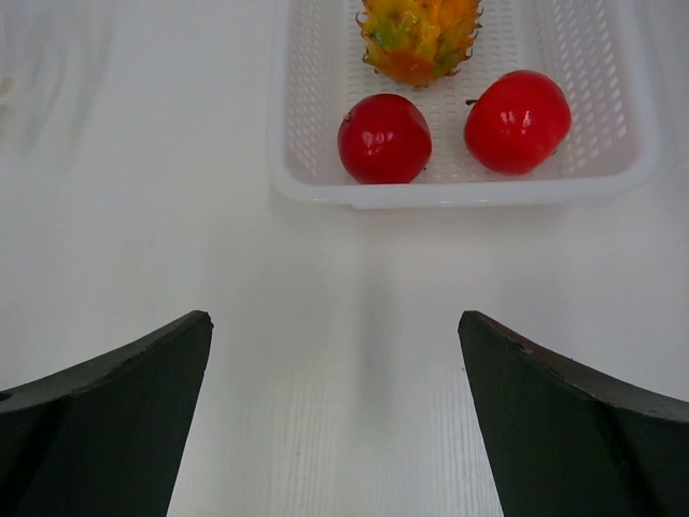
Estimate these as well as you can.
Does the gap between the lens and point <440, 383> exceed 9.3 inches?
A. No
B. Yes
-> B
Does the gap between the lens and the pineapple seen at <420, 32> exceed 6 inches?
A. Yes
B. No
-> A
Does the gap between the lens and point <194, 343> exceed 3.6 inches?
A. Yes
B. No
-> A
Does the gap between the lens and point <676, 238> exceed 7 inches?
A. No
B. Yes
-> B
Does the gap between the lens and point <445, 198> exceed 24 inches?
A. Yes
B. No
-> B
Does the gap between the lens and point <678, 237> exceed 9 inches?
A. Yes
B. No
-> A
